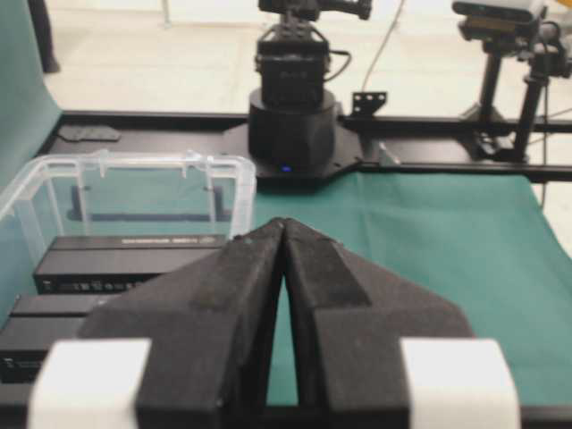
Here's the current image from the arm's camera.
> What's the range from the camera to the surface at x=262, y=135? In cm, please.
69.8 centimetres
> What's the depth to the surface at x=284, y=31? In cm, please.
67.9 centimetres
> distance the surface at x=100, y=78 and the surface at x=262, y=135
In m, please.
2.430 metres
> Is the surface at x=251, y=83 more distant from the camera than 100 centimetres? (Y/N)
Y
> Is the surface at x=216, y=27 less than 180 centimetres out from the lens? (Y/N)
N
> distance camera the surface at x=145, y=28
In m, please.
3.702 metres
